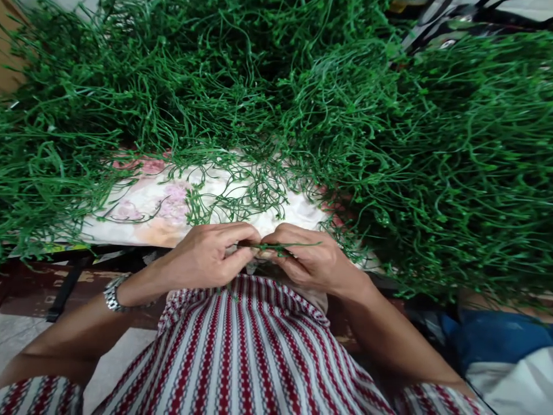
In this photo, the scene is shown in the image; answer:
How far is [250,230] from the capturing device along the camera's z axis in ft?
0.575

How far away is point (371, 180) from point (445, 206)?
87 mm

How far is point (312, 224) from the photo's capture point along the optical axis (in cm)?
31.0

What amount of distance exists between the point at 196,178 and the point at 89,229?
0.197 m

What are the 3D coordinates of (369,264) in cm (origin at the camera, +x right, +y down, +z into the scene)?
(12.9, 10.9, 30.0)

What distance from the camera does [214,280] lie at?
150 millimetres

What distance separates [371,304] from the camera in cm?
21.2

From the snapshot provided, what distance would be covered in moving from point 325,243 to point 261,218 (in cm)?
12.6

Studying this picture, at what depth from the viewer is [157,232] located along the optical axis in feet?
0.812

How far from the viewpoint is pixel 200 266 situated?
14.7cm

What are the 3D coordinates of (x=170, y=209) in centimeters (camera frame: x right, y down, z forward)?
(-17.3, 0.5, 26.8)

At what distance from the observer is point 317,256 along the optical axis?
17.7cm

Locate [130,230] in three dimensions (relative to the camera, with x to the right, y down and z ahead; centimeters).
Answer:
(-22.4, 4.7, 24.1)

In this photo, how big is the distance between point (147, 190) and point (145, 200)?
25mm

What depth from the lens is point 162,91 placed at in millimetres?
237

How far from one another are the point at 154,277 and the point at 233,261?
77mm

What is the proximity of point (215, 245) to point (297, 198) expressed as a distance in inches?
7.95

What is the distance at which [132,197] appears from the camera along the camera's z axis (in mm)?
259
